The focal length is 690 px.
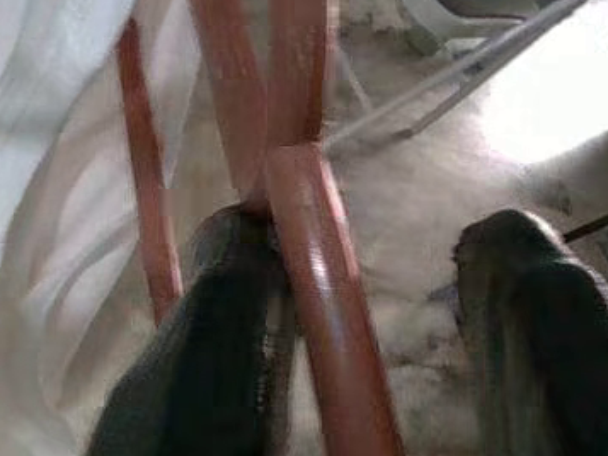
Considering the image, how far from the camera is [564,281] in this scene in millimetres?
74

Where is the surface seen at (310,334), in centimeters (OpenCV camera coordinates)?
(0.1, 1.2, 7.9)

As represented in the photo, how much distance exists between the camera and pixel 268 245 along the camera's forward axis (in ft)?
0.282

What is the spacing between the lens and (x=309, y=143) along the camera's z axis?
8.6 centimetres

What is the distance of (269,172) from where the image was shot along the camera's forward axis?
85 millimetres

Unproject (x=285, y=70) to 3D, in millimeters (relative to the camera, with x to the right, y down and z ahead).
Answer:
(-2, -19, 82)

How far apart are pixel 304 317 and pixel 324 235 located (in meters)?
0.010

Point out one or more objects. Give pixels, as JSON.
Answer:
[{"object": "pink hanger", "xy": [290, 114]}]

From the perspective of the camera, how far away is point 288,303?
0.264ft

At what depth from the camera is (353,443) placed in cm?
7.5

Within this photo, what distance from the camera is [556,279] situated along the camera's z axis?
0.074 meters

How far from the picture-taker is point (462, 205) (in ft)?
4.572
